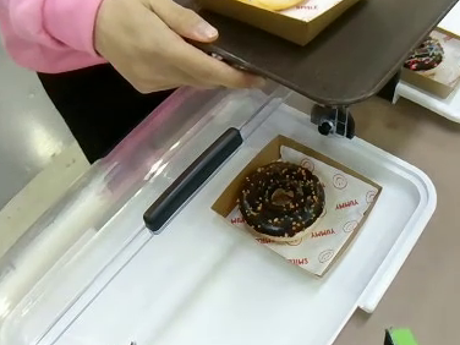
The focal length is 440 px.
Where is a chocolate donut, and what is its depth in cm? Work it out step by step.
Location: (281, 195)
Edge pixels: (253, 172), (308, 226)
Span in pixels = sqrt((308 - 253)**2 + (226 - 172)**2) = 77 px
Real span ~ 8.8 cm
Depth = focal length * real span / span in pixels = 440 * 8.8 / 77 = 50.3 cm
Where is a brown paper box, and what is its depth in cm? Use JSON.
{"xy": [268, 154], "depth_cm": 51.4}
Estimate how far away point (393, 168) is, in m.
0.493
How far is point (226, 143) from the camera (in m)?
0.306
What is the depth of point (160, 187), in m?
0.307
